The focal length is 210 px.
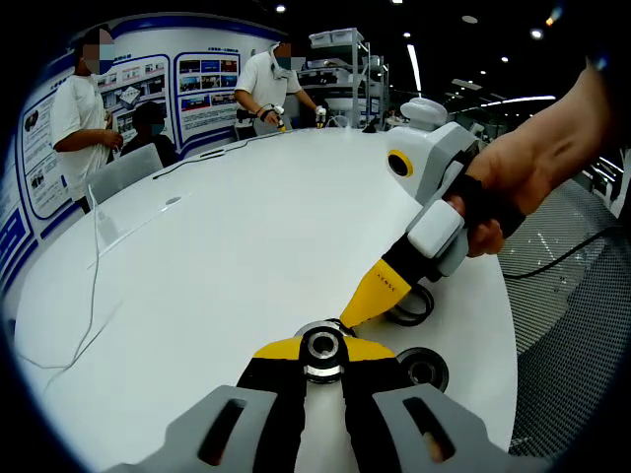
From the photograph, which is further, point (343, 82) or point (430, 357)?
point (343, 82)

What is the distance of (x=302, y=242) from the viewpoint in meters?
0.246

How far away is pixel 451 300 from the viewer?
16.7 cm

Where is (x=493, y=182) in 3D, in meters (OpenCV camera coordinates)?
(0.129, -0.045, 0.111)

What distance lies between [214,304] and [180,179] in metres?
0.558

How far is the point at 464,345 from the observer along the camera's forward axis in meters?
0.126

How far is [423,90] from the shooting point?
3.925m

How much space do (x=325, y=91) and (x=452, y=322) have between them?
2.886 meters

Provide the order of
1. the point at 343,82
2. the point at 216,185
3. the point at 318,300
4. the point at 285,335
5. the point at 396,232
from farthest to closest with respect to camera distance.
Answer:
the point at 343,82 → the point at 216,185 → the point at 396,232 → the point at 318,300 → the point at 285,335

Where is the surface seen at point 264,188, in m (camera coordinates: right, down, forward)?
(-0.113, -0.108, 0.396)

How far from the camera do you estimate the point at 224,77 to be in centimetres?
177.9

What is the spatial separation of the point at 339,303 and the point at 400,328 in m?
0.057

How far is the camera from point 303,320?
0.159m

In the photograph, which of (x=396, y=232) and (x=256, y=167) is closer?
(x=396, y=232)

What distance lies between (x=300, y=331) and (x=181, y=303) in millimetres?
128

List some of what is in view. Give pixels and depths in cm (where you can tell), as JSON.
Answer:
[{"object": "metal wheel", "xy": [323, 346], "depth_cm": 12.6}, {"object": "rubber ring", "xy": [411, 304]}]

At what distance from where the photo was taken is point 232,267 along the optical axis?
8.26 inches

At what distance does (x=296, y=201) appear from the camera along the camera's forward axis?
0.343m
